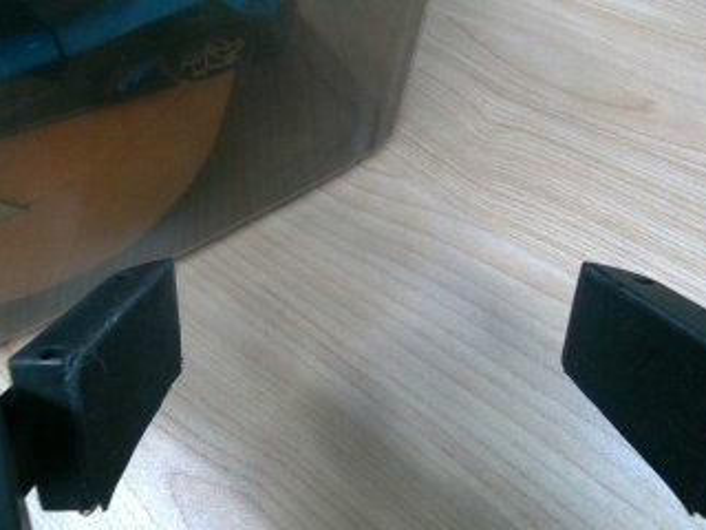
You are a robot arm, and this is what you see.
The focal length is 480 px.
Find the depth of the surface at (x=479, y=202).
~18.5 centimetres
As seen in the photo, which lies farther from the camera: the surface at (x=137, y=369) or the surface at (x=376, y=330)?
The surface at (x=376, y=330)
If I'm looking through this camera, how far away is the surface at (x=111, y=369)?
~6.9 centimetres
